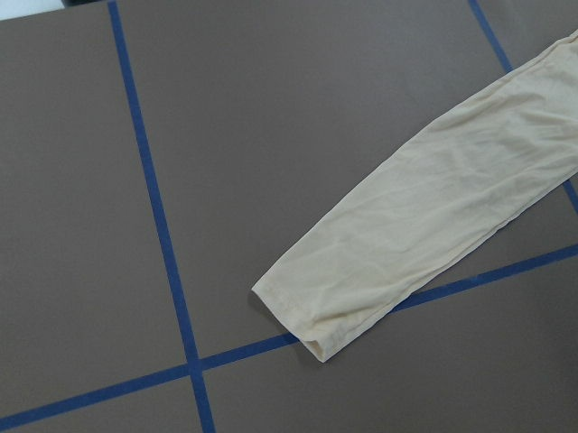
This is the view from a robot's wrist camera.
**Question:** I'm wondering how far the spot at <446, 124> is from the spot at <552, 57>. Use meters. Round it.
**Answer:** roughly 0.16 meters

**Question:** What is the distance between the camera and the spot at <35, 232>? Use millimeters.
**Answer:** roughly 366 millimeters

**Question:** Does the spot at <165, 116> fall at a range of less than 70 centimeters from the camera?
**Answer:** yes

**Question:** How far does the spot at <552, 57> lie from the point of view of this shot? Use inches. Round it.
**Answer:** roughly 18 inches

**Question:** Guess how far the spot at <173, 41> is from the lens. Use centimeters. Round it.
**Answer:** roughly 43 centimeters

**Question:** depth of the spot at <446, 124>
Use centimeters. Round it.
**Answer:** roughly 43 centimeters

